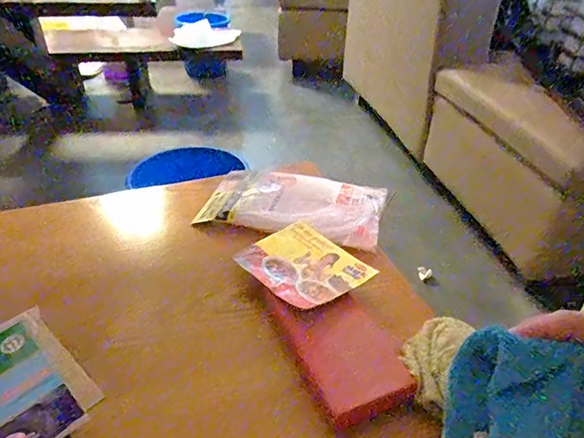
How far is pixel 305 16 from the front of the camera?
186.6 centimetres

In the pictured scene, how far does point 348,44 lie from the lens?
1.730 metres

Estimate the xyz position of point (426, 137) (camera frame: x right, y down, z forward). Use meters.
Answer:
(0.385, -0.233, 1.308)

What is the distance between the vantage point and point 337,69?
6.035 feet

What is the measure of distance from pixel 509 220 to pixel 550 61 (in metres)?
0.430

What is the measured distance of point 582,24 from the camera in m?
0.976

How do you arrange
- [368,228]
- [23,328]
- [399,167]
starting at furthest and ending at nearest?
[399,167] → [368,228] → [23,328]

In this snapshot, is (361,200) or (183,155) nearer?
(361,200)

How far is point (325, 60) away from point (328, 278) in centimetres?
157.3

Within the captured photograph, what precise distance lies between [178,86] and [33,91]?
1.747 feet

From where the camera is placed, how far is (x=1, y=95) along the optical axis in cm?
166.4

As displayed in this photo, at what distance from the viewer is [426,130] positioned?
4.301ft

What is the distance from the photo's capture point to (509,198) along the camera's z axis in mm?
963

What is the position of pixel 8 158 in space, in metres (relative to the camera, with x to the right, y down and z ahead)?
(-1.050, -0.224, 1.693)

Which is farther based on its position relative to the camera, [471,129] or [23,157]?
[23,157]

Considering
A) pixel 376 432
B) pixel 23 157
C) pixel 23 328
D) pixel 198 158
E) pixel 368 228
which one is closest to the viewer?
pixel 376 432

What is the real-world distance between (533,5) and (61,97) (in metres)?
1.636

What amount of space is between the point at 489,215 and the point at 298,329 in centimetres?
77.0

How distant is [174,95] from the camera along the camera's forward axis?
187.1cm

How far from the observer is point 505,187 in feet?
3.169

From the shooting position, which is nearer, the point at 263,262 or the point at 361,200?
the point at 263,262

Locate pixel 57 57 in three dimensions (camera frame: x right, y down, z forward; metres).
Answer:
(-0.911, -0.627, 1.777)

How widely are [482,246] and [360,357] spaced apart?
0.786 meters
